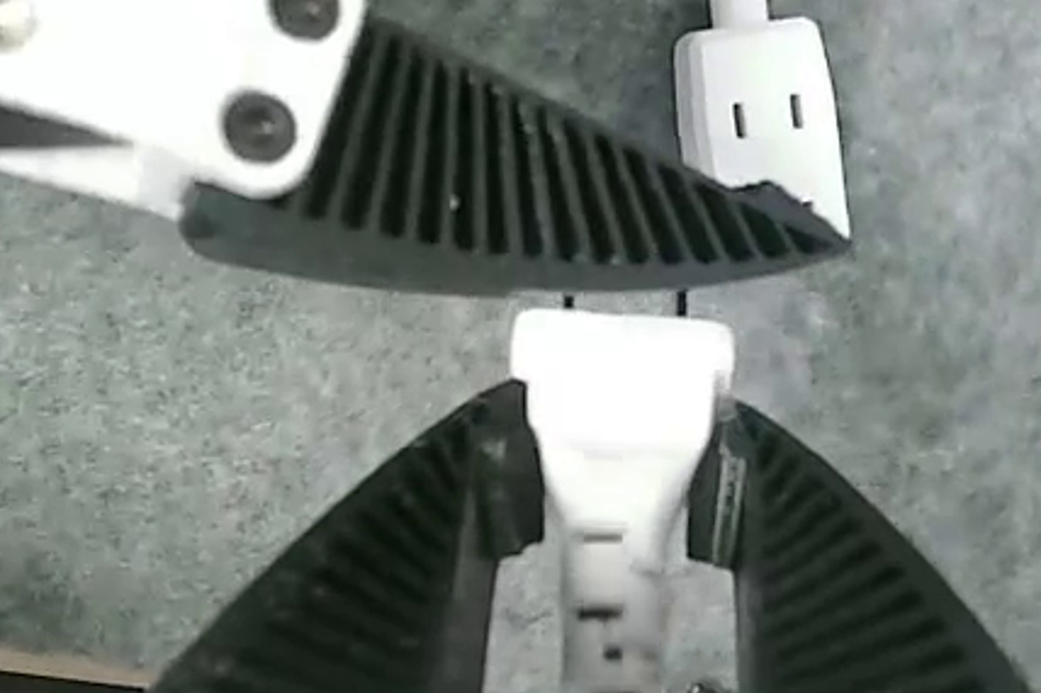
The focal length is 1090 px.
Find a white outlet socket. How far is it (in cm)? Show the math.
Pixel: (760, 122)
Endpoints: (676, 125), (836, 108)
Size in pixels = sqrt((836 - 676)^2 + (125 - 108)^2) = 161 px
Physical size: about 3.3 cm
Distance = focal length * physical size / size in pixels = 1090 * 3.3 / 161 = 22.3 cm
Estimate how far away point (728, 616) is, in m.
0.270
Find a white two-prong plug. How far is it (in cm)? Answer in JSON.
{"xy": [611, 521], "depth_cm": 12.4}
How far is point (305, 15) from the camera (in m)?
0.101
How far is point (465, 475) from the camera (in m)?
0.114
